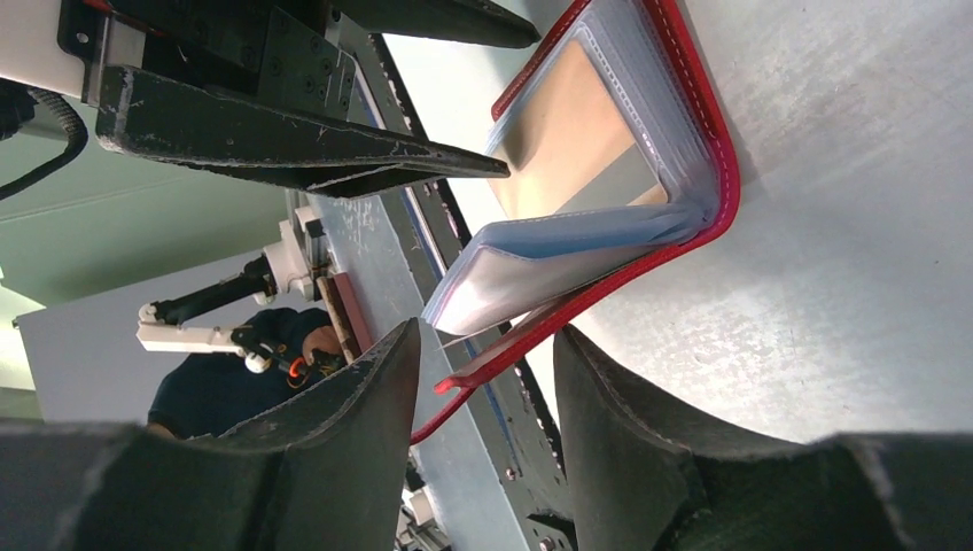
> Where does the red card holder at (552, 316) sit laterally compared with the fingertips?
Close to 1.9 cm right.
